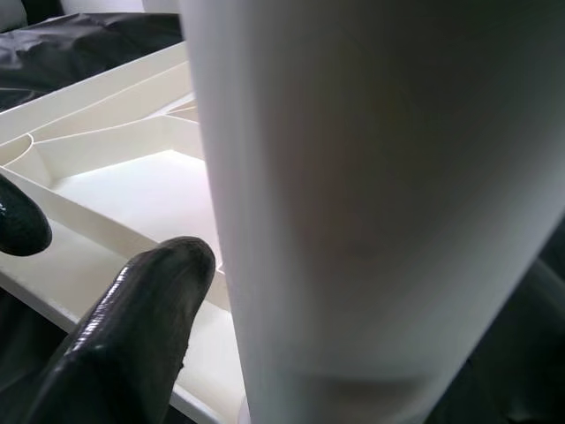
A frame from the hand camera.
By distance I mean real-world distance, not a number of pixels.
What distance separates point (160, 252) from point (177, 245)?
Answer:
0.4 centimeters
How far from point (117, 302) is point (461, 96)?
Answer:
7.1 centimeters
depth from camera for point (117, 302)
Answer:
6.1 centimeters
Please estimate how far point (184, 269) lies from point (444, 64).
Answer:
6.2 centimeters
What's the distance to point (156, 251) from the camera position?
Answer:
7.2 centimeters
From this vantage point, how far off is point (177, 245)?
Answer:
7.1 centimeters
